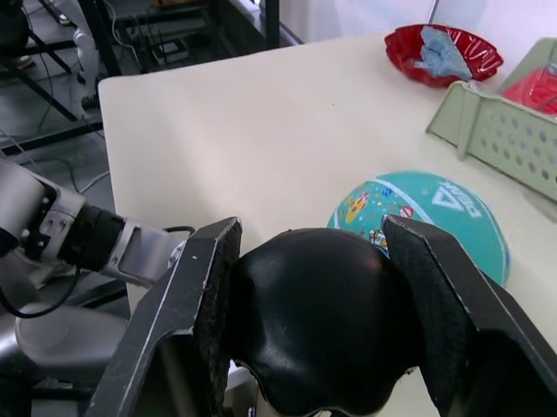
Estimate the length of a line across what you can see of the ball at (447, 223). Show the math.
Real span ≈ 14.1 cm
Edges: (346, 197), (504, 239)
Span in pixels = √((504 − 346)² + (239 − 197)²) = 163 px
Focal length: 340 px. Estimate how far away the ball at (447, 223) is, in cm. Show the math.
Distance from the camera = focal length × real span / span in pixels = 340 × 14.1 / 163 = 29.4 cm
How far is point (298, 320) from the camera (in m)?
0.069
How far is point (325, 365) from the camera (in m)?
0.065
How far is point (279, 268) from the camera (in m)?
0.078
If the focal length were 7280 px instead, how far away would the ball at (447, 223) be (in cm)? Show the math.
Distance from the camera = focal length × real span / span in pixels = 7280 × 14.1 / 163 = 629.7 cm
